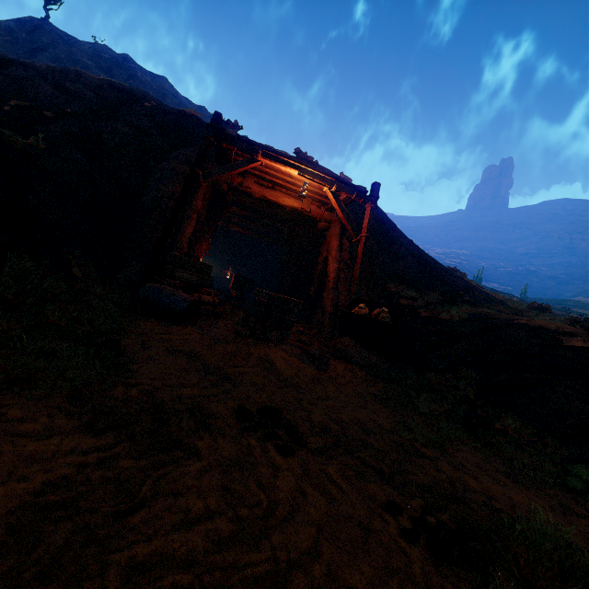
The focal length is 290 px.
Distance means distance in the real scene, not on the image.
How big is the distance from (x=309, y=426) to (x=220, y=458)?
1.24m

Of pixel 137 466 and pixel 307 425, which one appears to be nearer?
pixel 137 466

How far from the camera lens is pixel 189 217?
853cm

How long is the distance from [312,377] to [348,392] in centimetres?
65

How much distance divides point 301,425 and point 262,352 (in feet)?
7.85

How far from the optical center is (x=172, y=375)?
3428mm

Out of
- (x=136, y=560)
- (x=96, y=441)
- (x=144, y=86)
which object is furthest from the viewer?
(x=144, y=86)

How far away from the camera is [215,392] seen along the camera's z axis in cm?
333

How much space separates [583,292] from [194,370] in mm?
100234

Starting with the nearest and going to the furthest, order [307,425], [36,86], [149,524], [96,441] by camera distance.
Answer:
1. [149,524]
2. [96,441]
3. [307,425]
4. [36,86]

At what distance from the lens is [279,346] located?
6082 mm

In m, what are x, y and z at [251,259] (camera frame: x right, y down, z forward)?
(-3.49, -2.81, 24.00)

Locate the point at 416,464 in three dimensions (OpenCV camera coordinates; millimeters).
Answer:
(1228, 1711, 2967)

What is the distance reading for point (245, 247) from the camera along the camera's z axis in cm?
2200

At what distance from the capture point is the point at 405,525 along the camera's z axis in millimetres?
1936

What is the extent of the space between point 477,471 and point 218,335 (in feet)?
14.5

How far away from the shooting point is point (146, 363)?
11.9ft

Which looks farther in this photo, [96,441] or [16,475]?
[96,441]

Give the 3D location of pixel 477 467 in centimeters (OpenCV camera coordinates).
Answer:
(209, 198, 336)

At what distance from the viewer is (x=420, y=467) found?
115 inches

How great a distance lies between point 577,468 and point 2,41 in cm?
4460

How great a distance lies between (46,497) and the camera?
1.42 meters

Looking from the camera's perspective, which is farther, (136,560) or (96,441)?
(96,441)
